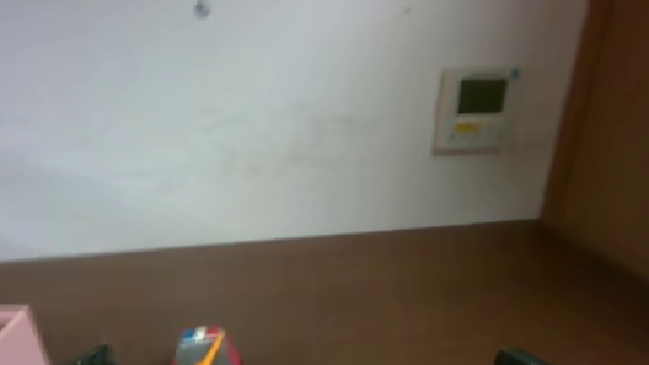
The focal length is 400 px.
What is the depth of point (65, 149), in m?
0.54
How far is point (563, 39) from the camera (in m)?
0.60
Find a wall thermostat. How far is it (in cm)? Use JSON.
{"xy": [478, 87], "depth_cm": 60.1}
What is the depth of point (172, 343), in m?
0.42
